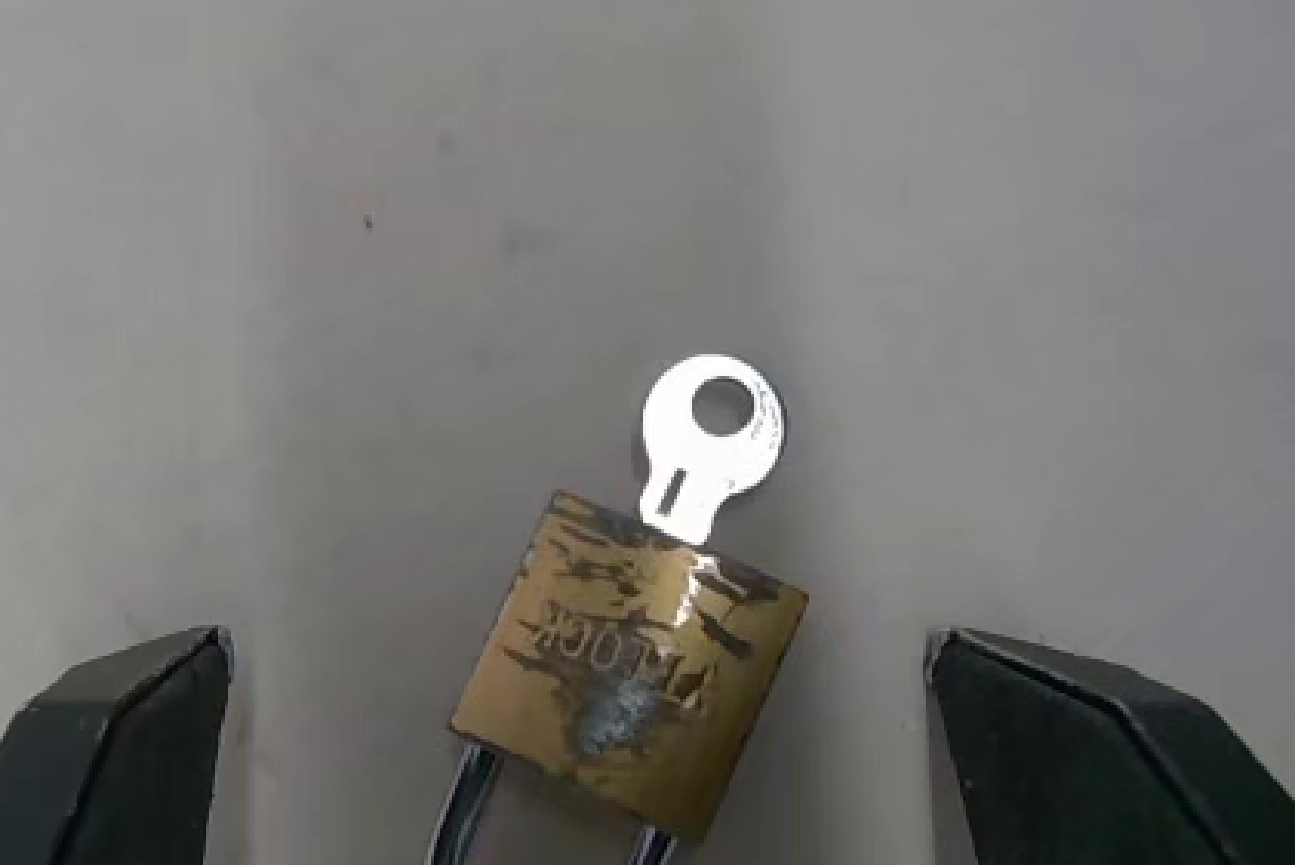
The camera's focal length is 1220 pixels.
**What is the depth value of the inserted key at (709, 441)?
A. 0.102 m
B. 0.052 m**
A. 0.102 m

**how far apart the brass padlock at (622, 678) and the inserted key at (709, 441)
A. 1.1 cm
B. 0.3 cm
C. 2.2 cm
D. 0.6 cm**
C. 2.2 cm

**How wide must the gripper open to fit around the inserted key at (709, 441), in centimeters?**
1.1 cm

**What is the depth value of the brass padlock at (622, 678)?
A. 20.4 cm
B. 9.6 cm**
B. 9.6 cm

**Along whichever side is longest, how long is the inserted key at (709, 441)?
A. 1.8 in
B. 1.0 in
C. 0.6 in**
C. 0.6 in

